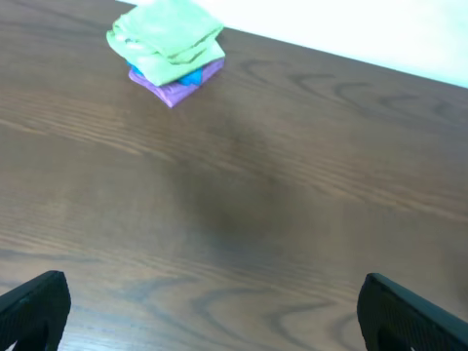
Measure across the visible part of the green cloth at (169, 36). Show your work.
Physical size ≈ 17.1 cm
Edges: (126, 58), (211, 16)
Size in the image = sqrt((211 - 126)^2 + (58 - 16)^2) = 95 px
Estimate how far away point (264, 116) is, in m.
0.607
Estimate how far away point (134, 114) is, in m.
0.563
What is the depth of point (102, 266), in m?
0.456
